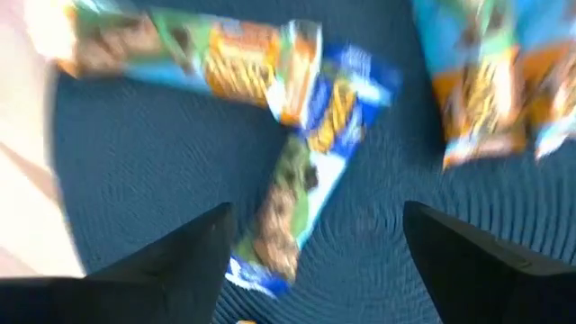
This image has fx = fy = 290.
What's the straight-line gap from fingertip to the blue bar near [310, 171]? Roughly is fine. 3 centimeters.
